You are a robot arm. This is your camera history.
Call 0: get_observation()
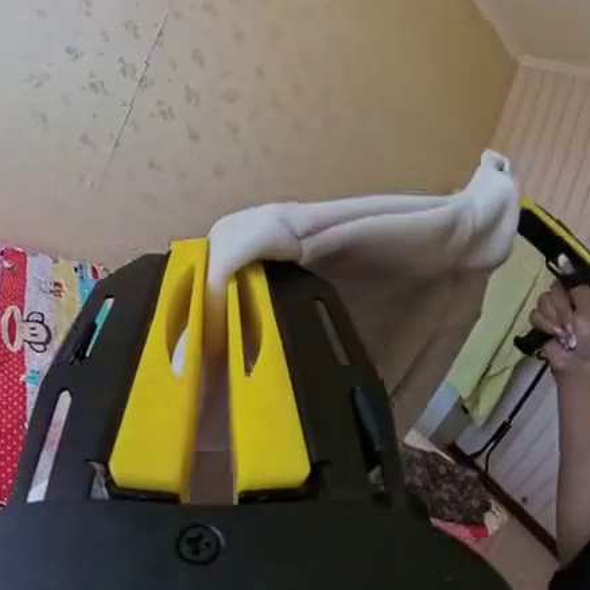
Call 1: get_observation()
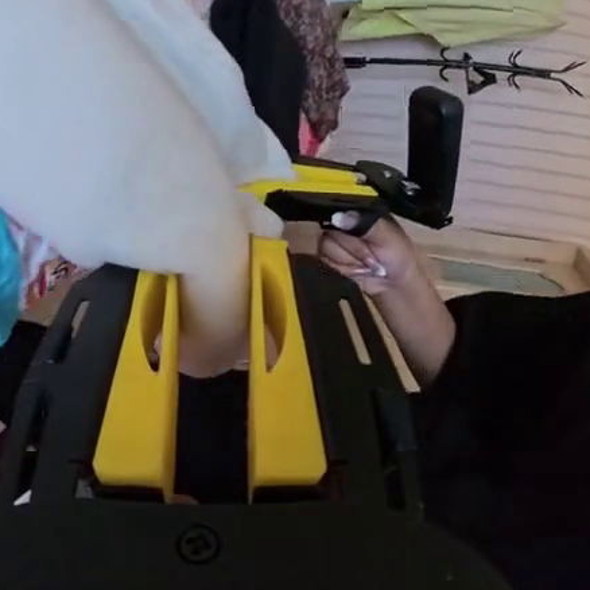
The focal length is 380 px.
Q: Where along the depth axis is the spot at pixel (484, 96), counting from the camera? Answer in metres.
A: 2.12
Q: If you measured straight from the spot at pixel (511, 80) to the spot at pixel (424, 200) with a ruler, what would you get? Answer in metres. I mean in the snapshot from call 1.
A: 2.48
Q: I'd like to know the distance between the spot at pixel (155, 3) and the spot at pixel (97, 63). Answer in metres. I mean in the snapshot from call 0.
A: 0.38
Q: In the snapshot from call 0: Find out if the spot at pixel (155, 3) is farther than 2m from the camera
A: No
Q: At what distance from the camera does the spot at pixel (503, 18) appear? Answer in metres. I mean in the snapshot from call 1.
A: 1.66
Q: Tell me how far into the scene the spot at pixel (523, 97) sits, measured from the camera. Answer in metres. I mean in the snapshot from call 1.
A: 2.06
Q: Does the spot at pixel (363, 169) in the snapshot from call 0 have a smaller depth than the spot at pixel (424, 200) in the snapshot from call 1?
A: No
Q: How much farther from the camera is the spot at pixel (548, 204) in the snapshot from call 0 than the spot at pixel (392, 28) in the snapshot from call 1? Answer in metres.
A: 0.71
